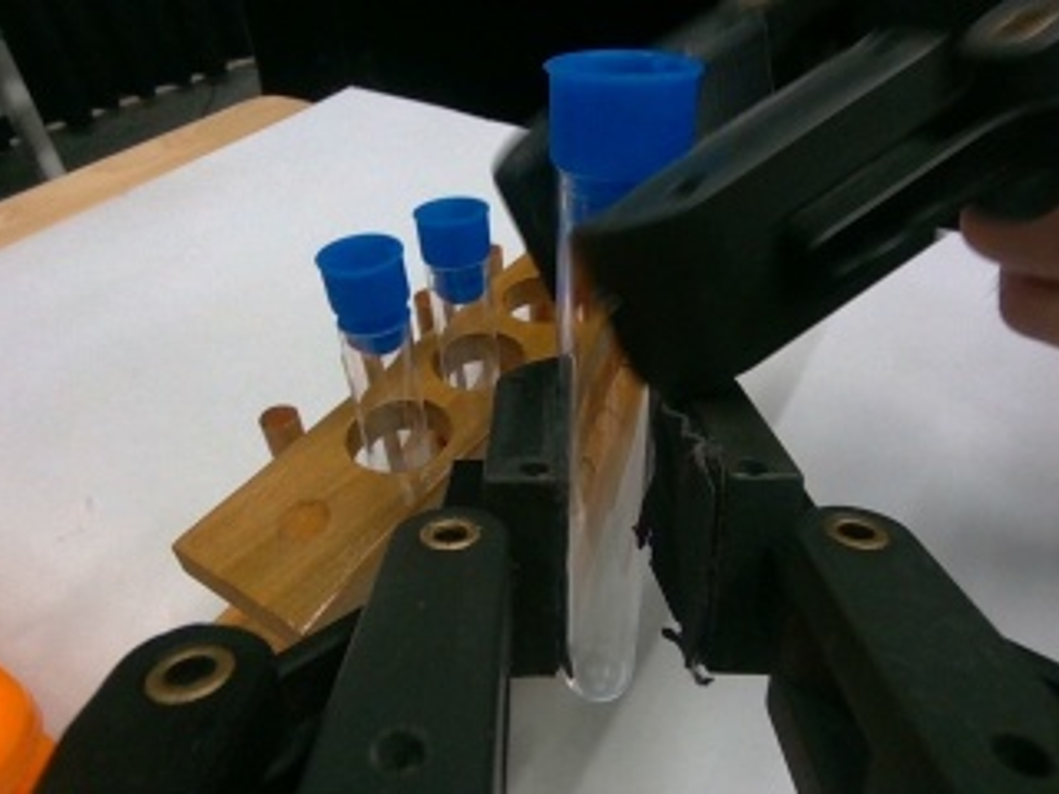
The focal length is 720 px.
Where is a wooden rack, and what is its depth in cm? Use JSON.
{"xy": [319, 530], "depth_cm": 13.7}
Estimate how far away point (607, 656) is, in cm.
11.2
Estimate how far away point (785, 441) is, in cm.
27.7
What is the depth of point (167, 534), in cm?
24.2
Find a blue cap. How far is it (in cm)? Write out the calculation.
Pixel: (620, 114)
Edges: (549, 139), (694, 129)
Span in the image = sqrt((694 - 549)^2 + (139 - 129)^2) = 145 px
Physical span ≈ 1.4 cm
Depth = focal length * physical span / span in the image = 720 * 1.4 / 145 = 7.0 cm
